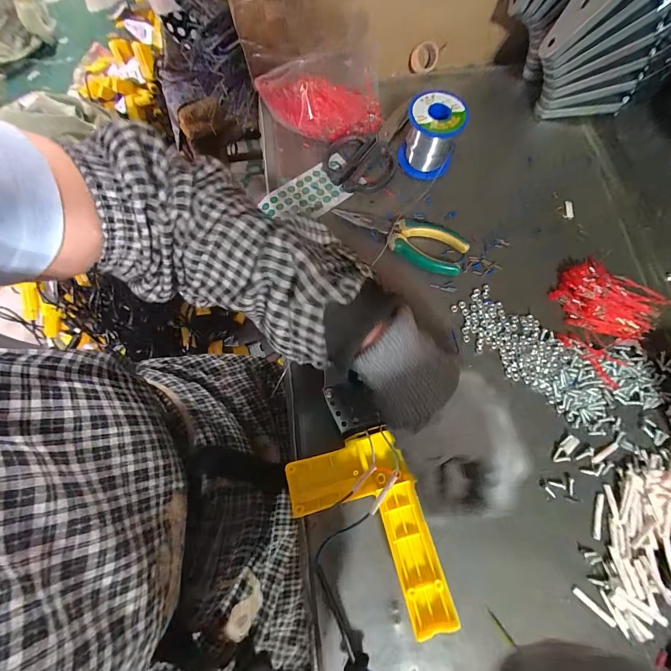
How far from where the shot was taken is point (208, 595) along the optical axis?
31.4cm

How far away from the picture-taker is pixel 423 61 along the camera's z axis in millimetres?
438

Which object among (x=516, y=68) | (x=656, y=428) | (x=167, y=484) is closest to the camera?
(x=167, y=484)

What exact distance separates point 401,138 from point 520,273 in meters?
0.22

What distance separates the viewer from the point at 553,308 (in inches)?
13.76

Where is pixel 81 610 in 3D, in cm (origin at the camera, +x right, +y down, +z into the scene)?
(-11.8, 12.8, 15.2)

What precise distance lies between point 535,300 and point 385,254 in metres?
0.17

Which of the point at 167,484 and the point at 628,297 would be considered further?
the point at 628,297

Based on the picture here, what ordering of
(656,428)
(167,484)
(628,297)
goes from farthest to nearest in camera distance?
(628,297)
(656,428)
(167,484)

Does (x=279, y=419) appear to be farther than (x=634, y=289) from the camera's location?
Yes

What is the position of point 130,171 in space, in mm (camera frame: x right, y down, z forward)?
(-130, -104, 206)

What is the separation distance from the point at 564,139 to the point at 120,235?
0.53m

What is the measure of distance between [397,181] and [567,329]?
9.97 inches

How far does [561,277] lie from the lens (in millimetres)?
359

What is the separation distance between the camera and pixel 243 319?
3.556 ft

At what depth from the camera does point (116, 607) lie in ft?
0.55

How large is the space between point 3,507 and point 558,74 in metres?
0.60

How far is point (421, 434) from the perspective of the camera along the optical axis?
0.19 meters

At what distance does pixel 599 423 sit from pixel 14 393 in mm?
441

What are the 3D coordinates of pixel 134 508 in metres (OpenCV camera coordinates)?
(-0.119, 0.102, 0.193)

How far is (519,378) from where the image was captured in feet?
1.07

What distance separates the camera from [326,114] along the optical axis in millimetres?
393

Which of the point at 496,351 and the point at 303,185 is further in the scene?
the point at 303,185
